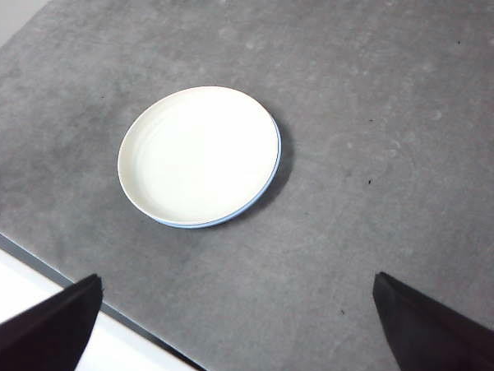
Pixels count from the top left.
By how much should the gripper move forward to bring its tips level with the white plate located at (199, 156)? [mm]
363 millimetres
am I lined up on the white plate located at (199, 156) to within 50 millimetres
no
